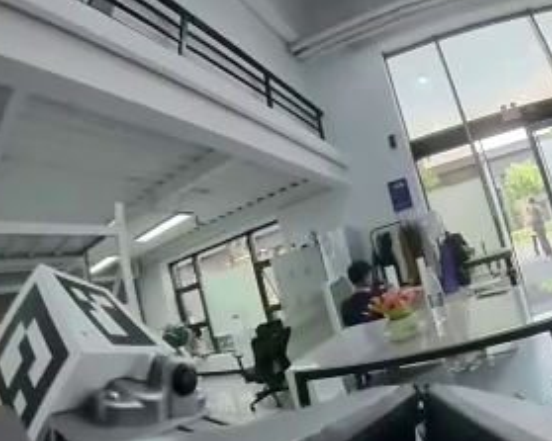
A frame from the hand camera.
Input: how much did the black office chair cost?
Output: Can't tell the chair's price from a photo.
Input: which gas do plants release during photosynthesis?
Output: Oxygen
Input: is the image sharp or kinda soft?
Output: Soft and a bit blurry
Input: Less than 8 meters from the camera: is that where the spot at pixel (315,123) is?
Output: yes
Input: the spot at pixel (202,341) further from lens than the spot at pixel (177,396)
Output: yes
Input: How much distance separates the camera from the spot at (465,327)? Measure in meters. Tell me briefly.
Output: Approximately 0.85 meters.
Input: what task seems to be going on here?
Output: Unclear, no manipulation visible
